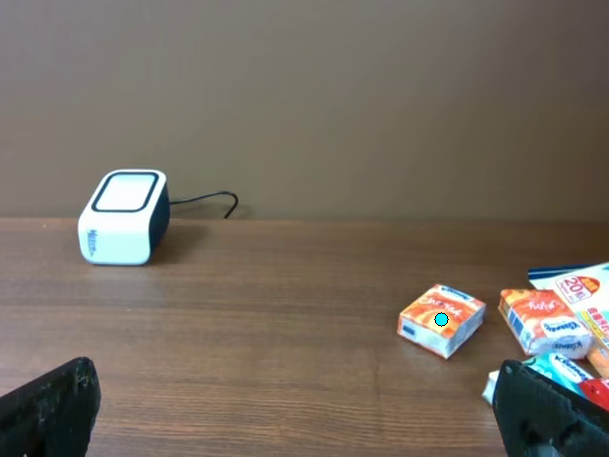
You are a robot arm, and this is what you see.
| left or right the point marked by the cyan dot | right |
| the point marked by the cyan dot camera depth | 36.7 centimeters |
